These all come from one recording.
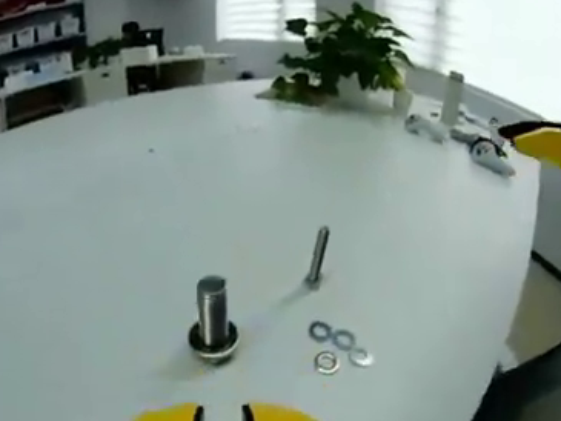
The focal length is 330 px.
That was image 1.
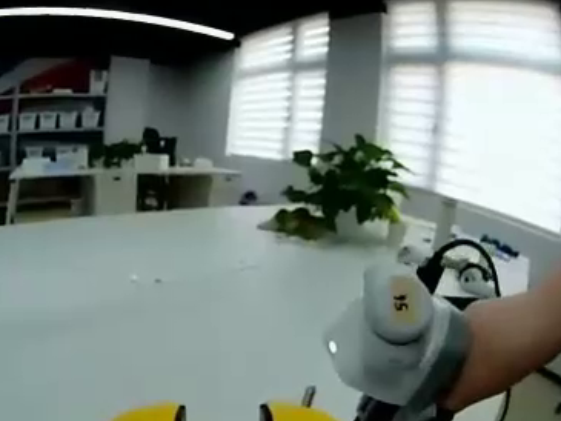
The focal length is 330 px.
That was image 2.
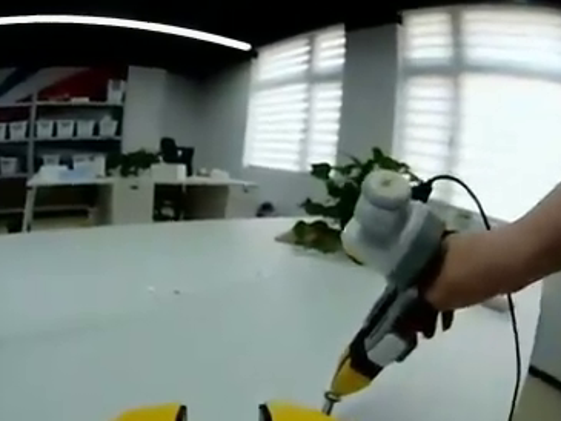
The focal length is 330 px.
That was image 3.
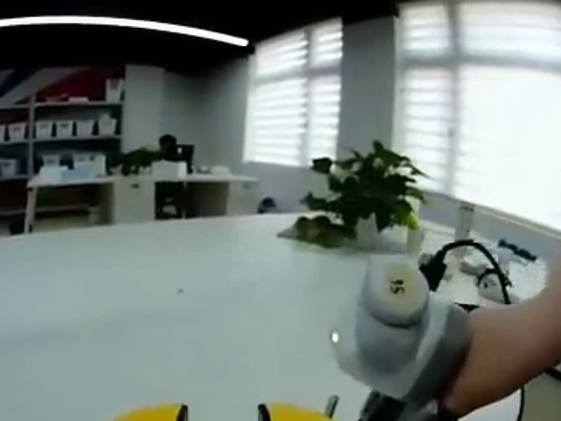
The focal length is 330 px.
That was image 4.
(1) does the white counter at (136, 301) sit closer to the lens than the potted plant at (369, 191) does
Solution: Yes
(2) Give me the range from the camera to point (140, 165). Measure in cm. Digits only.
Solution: 339.1
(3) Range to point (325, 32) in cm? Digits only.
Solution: 356.4
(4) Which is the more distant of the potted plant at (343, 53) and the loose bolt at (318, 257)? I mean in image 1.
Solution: potted plant
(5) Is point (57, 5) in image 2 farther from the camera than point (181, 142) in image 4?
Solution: No
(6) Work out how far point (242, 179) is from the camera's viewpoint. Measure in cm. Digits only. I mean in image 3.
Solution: 487.8
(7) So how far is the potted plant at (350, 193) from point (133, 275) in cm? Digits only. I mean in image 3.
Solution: 71.3
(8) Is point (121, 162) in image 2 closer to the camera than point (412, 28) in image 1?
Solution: No
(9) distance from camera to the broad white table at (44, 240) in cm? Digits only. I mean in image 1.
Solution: 30.6
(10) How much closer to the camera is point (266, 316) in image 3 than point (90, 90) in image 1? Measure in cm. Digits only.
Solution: 192.8
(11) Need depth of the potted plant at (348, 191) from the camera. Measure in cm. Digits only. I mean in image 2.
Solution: 101.5
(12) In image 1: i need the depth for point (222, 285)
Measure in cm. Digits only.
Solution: 18.9
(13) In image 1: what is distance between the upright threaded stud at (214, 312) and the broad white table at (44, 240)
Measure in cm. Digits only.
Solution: 26.4
